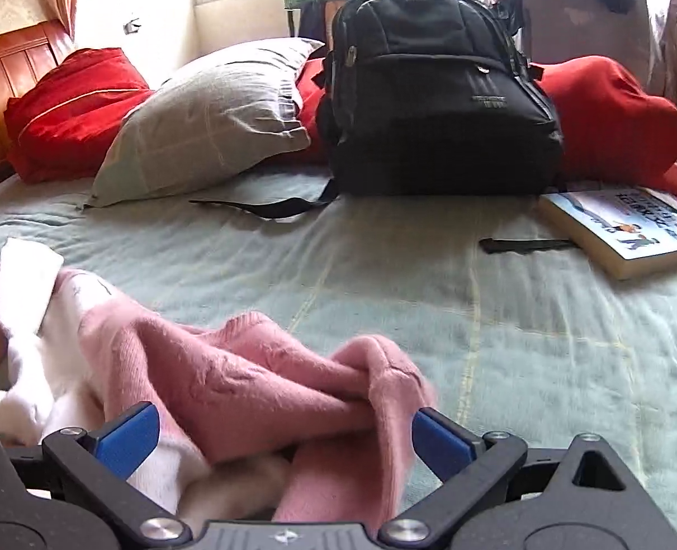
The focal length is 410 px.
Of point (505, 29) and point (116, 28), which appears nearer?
point (505, 29)

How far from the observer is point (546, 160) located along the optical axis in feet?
1.62

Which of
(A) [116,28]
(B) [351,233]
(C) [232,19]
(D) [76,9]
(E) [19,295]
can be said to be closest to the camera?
(E) [19,295]

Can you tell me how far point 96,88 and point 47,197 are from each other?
0.45 metres

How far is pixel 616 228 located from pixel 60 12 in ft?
6.53

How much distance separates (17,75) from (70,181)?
774 mm

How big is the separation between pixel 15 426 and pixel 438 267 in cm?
40.5

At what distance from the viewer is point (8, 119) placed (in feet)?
2.98

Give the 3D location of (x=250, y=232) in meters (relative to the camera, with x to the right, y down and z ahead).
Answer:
(-0.114, -0.057, 0.536)

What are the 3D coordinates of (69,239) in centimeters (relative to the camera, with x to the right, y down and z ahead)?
(-44.5, -6.9, 59.1)

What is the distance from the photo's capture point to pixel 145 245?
0.54 meters

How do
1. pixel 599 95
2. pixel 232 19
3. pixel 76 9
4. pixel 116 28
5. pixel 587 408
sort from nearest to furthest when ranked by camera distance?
pixel 587 408 → pixel 599 95 → pixel 76 9 → pixel 116 28 → pixel 232 19

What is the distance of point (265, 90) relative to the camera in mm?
711

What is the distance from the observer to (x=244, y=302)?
1.334 ft

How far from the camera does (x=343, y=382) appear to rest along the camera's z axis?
24.0 centimetres

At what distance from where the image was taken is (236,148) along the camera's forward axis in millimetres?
645

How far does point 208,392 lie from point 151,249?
1.259ft

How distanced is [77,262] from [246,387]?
0.45 meters

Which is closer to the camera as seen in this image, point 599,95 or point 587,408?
point 587,408

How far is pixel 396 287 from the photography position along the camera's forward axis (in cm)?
41.1

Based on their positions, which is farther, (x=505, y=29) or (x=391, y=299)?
(x=505, y=29)

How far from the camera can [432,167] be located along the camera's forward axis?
534 mm

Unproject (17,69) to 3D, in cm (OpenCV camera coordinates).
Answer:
(-117.2, -83.3, 108.8)
